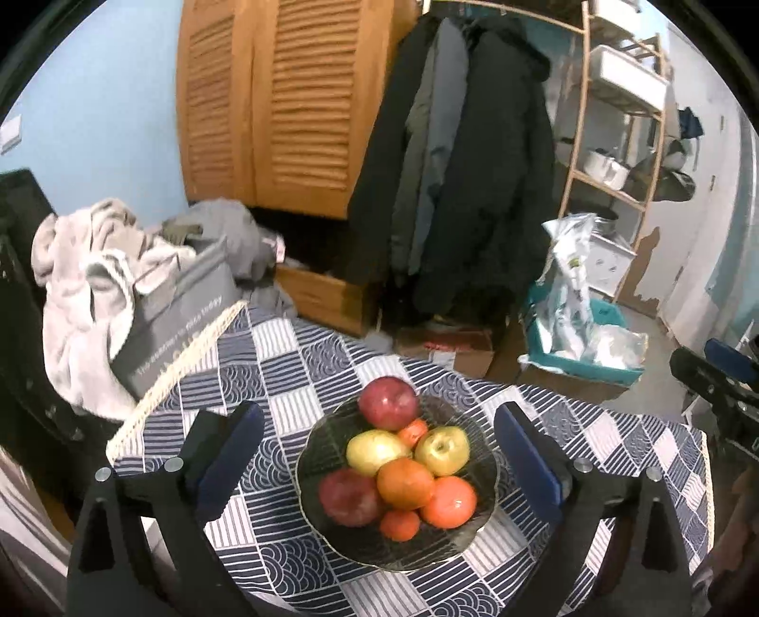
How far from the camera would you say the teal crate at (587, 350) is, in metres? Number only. 0.579
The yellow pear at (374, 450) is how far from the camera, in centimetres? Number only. 32.1
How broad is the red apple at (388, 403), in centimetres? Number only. 6.9
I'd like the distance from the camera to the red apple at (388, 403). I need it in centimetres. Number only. 33.7
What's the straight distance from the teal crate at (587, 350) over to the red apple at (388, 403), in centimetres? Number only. 56.1
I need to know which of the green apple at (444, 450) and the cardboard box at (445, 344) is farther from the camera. cardboard box
